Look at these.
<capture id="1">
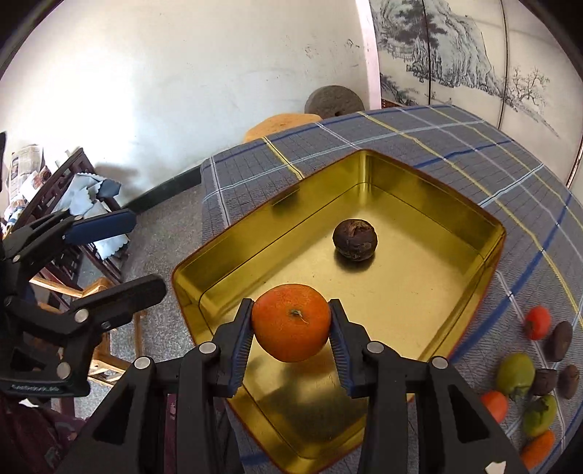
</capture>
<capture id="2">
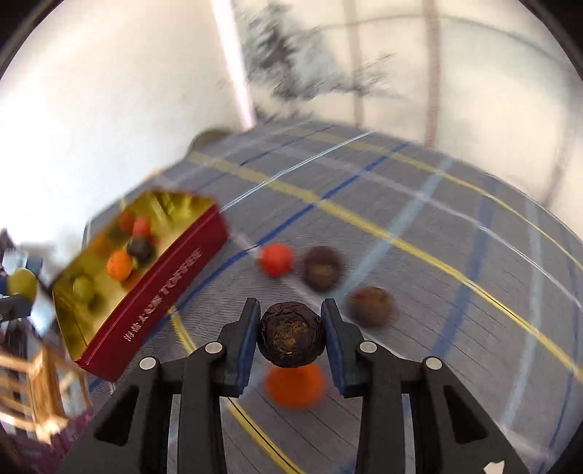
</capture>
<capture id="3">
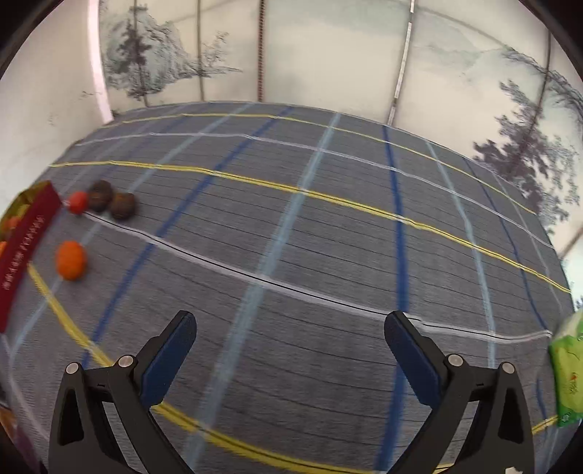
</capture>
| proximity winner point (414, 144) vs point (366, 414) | point (366, 414) |
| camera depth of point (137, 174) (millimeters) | 248 |
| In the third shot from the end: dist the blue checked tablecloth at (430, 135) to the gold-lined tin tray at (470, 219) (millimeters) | 262 |
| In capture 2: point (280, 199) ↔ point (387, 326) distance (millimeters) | 213 |
